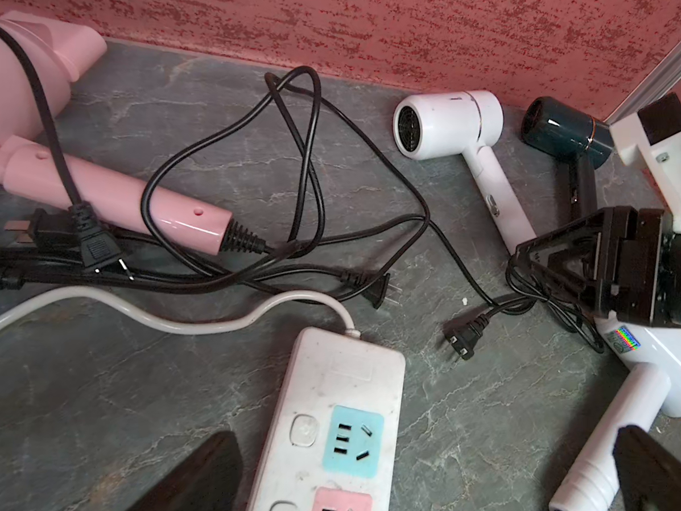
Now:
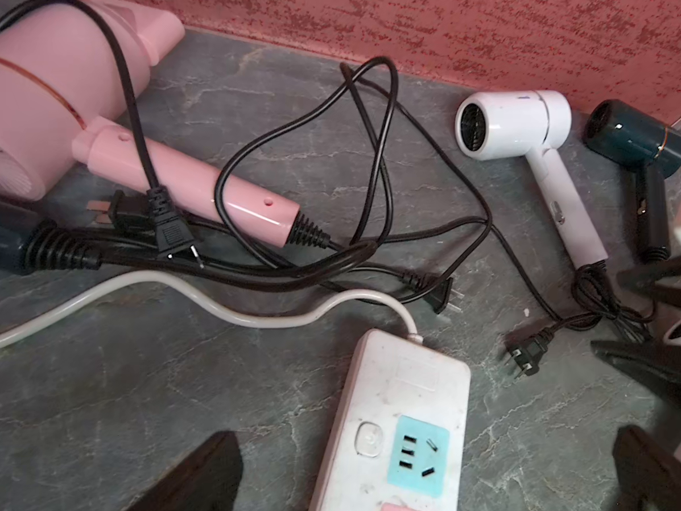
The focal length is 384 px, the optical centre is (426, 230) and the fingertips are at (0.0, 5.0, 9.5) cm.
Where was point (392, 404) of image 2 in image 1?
[327, 396]
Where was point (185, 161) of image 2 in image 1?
[109, 176]
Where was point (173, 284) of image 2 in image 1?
[103, 298]
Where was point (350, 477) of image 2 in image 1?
[285, 466]
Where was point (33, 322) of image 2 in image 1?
out of view
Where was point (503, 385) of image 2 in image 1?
[442, 371]
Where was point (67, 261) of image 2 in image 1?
out of view
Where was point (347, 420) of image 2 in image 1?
[282, 414]
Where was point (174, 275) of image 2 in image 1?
[103, 289]
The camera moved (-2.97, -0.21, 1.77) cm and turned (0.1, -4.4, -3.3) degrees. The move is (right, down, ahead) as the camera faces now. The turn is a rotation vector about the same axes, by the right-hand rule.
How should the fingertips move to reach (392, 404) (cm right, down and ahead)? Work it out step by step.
In image 1: (327, 396)
Lens distortion: small
Corrected for the turn = (327, 396) rotated by (-0.1, 4.4, 3.3) degrees = (349, 389)
Shift in x = 349 - 392 = -43 px
Pixels from centre = 349 - 426 = -77 px
Depth = (focal length * move right - pixels from centre * move ahead) / shift = (384 * (-2.97) - (-77) * 1.77) / (-43) = (-1140.48 - (-136.29)) / (-43) = -1004.19 / (-43) = 23.4 cm
Right of the camera ~ -2.1 cm
Down from the camera ~ 9.9 cm
Offset = (right, down, depth) - fingertips = (-2.1, 9.9, 23.4) - (0.0, 5.0, 9.5) = (-2.1, 4.9, 13.9) cm
Between the fingers? no
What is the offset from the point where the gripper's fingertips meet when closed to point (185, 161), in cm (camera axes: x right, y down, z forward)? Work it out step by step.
In image 1: (109, 176)
Lens distortion: small
Corrected for the turn = (109, 176) rotated by (-0.1, 4.4, 3.3) degrees = (159, 163)
Shift in x = 159 - 185 = -26 px
Pixels from centre = 159 - 426 = -267 px
Depth = (focal length * move right - pixels from centre * move ahead) / shift = (384 * (-2.97) - (-267) * 1.77) / (-26) = (-1140.48 - (-472.59)) / (-26) = -667.89 / (-26) = 25.7 cm
Right of the camera ~ -16.1 cm
Down from the camera ~ -4.3 cm
Offset = (right, down, depth) - fingertips = (-16.1, -4.3, 25.7) - (0.0, 5.0, 9.5) = (-16.1, -9.3, 16.2) cm
Between the fingers? no
